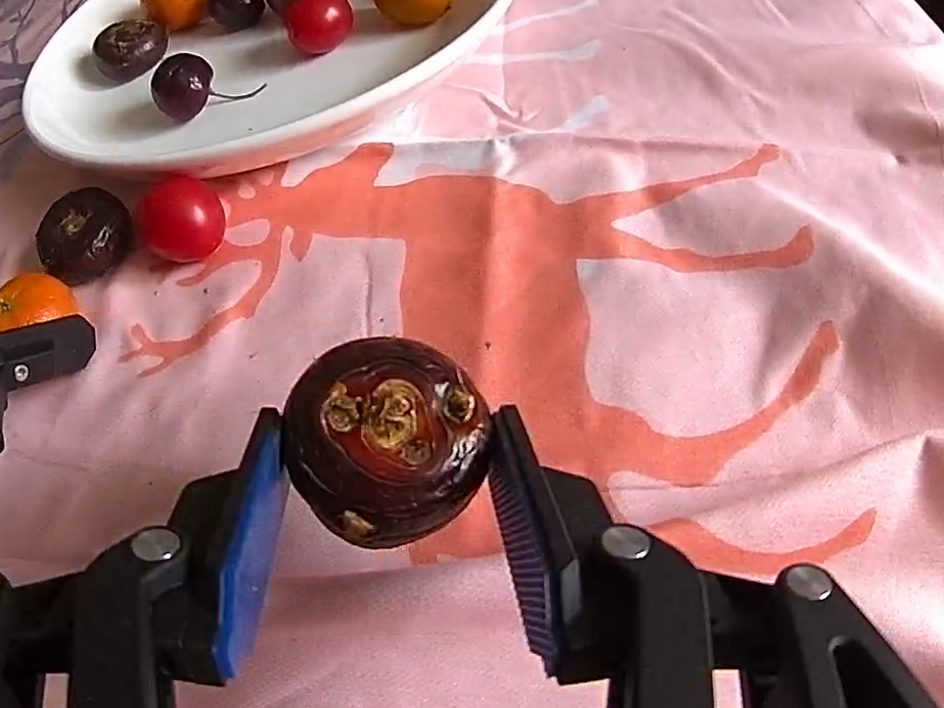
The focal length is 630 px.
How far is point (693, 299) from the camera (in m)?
0.17
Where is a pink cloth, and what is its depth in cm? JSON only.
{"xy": [717, 214], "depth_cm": 18.7}
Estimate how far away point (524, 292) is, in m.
0.18
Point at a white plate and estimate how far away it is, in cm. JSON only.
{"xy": [81, 117], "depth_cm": 28.1}
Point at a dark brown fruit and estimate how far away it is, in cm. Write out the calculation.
Pixel: (381, 422)
Edges: (323, 354), (448, 521)
Size in pixels = √((448 - 323)² + (521 - 354)²) = 209 px
Actual size ≈ 3.9 cm
Distance = focal length × actual size / size in pixels = 630 × 3.9 / 209 = 11.8 cm
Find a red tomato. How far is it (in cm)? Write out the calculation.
Pixel: (183, 214)
Edges: (162, 257), (201, 180)
Size in pixels = √((201 - 162)² + (257 - 180)²) = 86 px
Actual size ≈ 3.0 cm
Distance = focal length × actual size / size in pixels = 630 × 3.0 / 86 = 22.0 cm
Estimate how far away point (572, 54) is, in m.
0.25
